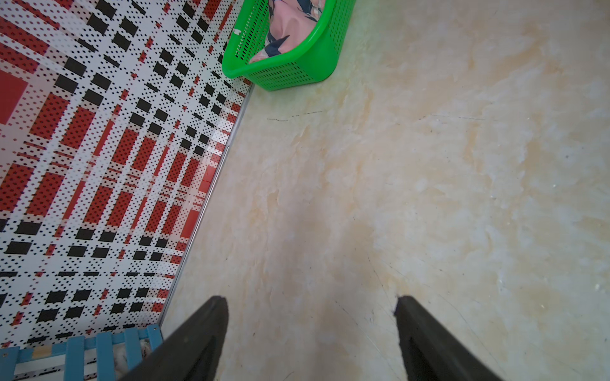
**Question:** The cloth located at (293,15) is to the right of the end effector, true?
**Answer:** no

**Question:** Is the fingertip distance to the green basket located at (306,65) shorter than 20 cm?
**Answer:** no

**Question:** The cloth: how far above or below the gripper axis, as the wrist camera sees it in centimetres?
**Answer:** up by 17.4 cm

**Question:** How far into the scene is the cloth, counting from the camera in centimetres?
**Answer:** approx. 37.8 cm

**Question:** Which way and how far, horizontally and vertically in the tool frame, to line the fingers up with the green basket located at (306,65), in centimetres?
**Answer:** left by 0.2 cm; up by 9.9 cm

